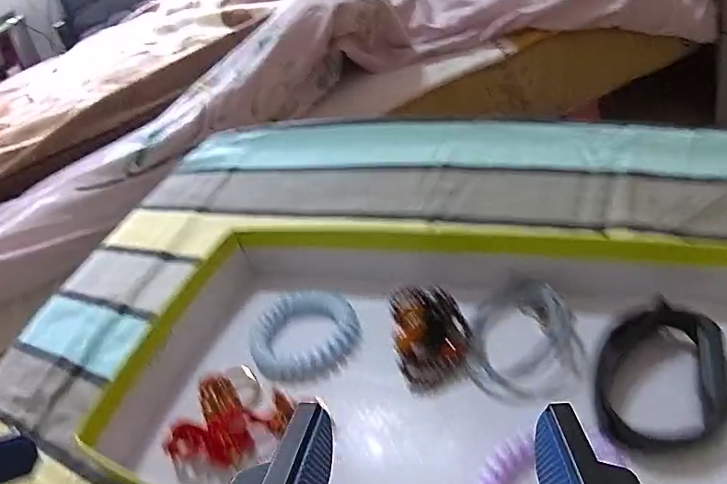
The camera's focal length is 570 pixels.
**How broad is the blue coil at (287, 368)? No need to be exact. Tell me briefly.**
0.05 m or so.

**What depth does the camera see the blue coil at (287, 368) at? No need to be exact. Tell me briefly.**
Its depth is about 0.25 m.

